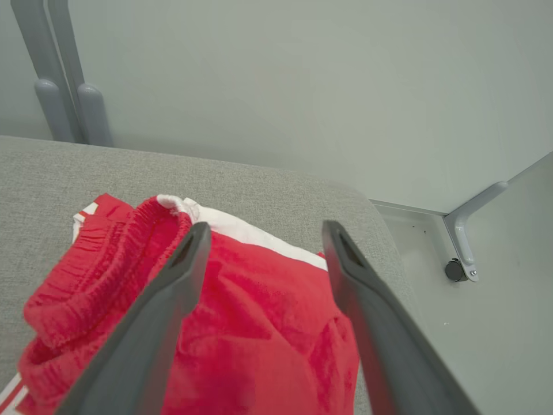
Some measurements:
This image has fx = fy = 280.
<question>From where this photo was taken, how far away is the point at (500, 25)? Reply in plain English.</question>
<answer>The point at (500, 25) has a depth from the camera of 0.464 metres.</answer>
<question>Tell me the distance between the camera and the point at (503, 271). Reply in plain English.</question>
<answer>The camera is separated from the point at (503, 271) by 0.832 metres.</answer>
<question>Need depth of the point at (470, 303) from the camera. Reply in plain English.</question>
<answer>The point at (470, 303) is at a depth of 0.735 metres.</answer>
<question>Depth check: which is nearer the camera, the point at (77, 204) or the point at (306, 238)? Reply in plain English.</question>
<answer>In the comparison between the point at (77, 204) and the point at (306, 238), the closer to the camera is the point at (77, 204).</answer>
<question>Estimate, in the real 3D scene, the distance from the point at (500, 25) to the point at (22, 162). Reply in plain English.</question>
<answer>The point at (500, 25) and the point at (22, 162) sit about 0.682 metres from each other.</answer>
